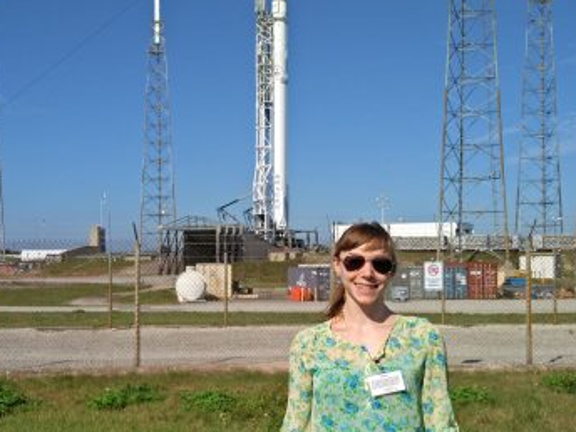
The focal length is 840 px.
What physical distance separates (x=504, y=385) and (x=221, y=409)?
4168 mm

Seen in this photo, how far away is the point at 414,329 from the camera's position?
2822 millimetres

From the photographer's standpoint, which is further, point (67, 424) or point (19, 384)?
point (19, 384)

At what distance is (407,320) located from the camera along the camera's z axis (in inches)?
112

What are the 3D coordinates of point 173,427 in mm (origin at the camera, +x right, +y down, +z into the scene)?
(-1117, 2063, 8046)

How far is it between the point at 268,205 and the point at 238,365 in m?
61.0

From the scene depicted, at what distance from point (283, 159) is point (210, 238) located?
833 inches

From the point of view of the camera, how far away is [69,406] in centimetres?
940

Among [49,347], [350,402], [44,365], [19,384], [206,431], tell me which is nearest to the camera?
[350,402]

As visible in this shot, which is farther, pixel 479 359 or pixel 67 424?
pixel 479 359

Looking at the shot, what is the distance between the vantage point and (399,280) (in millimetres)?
37552

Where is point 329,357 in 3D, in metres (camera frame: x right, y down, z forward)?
(0.14, 0.48, 2.81)

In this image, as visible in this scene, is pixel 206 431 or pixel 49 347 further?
pixel 49 347

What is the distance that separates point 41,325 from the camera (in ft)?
69.9

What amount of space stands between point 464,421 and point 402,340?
620cm

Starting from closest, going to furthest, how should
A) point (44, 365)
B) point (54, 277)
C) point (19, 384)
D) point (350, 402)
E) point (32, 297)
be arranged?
1. point (350, 402)
2. point (19, 384)
3. point (44, 365)
4. point (32, 297)
5. point (54, 277)

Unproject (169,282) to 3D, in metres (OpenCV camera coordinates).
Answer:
(-6.57, 3.69, 46.29)

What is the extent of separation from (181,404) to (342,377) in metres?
6.94

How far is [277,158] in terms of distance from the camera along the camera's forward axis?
72791 mm

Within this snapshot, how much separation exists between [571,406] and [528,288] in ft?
11.4

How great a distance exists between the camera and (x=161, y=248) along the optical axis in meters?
54.7

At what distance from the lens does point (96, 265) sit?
221 ft

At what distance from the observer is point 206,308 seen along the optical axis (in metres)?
29.1
